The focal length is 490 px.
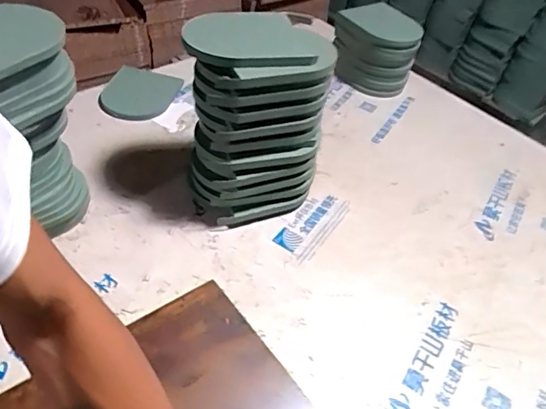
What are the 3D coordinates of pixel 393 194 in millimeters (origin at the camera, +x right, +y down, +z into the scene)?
(219, -19, 913)

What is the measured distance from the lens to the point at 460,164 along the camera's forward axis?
100.5 cm

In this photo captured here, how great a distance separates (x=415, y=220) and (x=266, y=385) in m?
0.404

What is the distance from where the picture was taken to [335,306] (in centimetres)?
73.9

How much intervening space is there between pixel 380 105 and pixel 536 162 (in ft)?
1.055

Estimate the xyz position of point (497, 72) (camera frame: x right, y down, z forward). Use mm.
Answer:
(702, -415, 1569)

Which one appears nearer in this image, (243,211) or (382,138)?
(243,211)

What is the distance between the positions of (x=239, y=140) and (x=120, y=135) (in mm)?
344

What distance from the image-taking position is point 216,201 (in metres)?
0.793

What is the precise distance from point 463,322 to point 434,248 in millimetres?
129

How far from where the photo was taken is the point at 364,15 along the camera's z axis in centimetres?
104.5

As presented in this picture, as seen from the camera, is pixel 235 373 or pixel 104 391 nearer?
pixel 104 391

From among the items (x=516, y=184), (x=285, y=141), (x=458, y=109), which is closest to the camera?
(x=285, y=141)

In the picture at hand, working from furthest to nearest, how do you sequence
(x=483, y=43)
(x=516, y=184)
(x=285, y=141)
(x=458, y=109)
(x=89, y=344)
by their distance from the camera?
(x=483, y=43) → (x=458, y=109) → (x=516, y=184) → (x=285, y=141) → (x=89, y=344)

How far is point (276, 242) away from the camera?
2.642ft

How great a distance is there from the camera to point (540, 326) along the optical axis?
2.524 ft

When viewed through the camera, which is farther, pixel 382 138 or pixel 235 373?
pixel 382 138

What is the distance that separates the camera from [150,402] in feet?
1.278

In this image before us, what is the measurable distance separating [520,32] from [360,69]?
2.220 ft

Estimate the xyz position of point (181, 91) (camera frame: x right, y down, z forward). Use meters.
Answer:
(-0.194, -0.240, 1.016)

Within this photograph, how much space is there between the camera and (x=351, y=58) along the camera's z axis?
1.059m

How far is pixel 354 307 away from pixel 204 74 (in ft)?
1.325

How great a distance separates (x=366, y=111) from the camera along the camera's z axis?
1.065 metres
